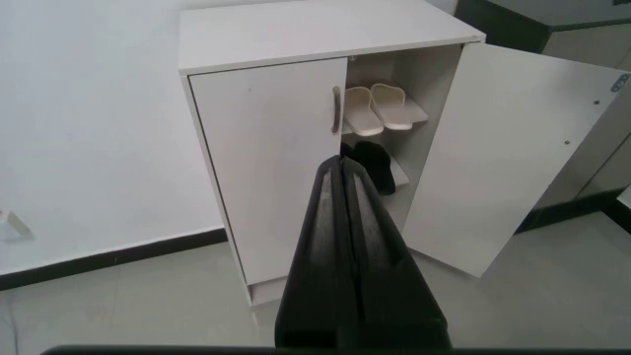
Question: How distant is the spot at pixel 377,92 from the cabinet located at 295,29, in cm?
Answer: 31.7 centimetres.

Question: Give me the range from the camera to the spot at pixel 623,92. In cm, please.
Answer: 89.6 centimetres.

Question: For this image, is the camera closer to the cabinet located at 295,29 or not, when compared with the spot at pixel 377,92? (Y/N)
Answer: Y.

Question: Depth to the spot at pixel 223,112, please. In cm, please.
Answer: 57.3 centimetres.

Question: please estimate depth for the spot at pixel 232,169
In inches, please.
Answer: 26.4 inches.

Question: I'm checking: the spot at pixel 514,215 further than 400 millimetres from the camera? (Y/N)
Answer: Y.

